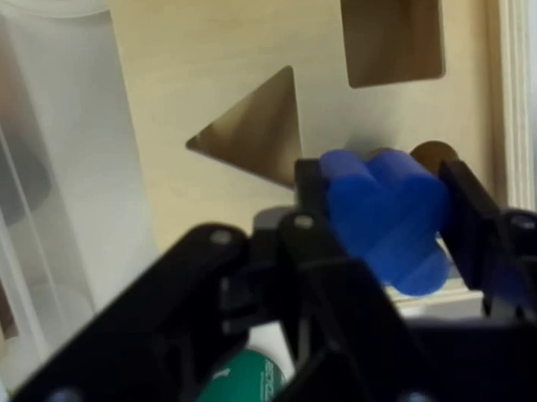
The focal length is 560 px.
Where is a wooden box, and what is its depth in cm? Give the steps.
Pixel: (321, 36)
Edges: (127, 95), (526, 51)
Apparent size = sqrt((526 - 127)^2 + (95 - 51)^2) = 401 px
Physical size ≈ 13.8 cm
Distance from the camera = focal length * physical size / apparent size = 560 * 13.8 / 401 = 19.3 cm
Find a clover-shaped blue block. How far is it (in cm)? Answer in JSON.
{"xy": [385, 194], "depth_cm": 15.6}
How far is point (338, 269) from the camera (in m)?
0.101
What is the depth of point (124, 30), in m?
0.187
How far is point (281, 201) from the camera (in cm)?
20.4
